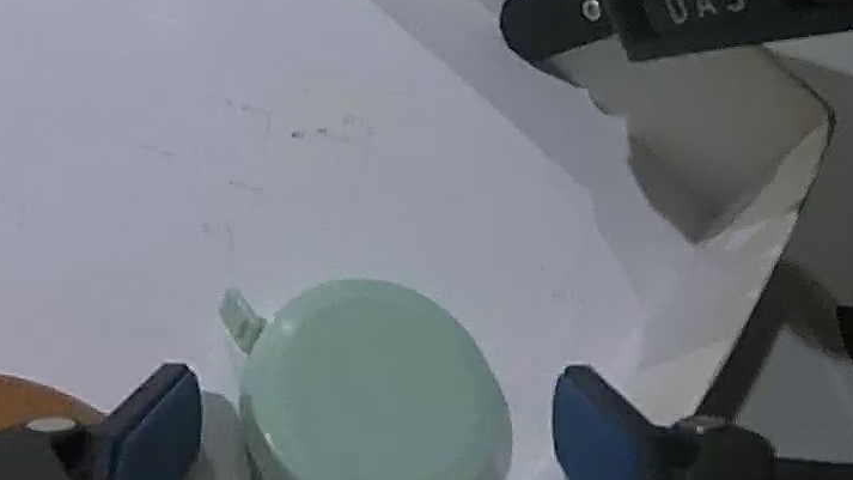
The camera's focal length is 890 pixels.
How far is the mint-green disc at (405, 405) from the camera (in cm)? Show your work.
Actual size: about 5.1 cm
Endpoints: (240, 422), (504, 395)
Size in pixels = sqrt((504 - 240)^2 + (422 - 395)^2) = 265 px
Distance from the camera = focal length * actual size / size in pixels = 890 * 5.1 / 265 = 17.1 cm
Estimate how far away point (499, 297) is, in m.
0.20
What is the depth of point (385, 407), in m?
0.16
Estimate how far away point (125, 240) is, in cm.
17.9
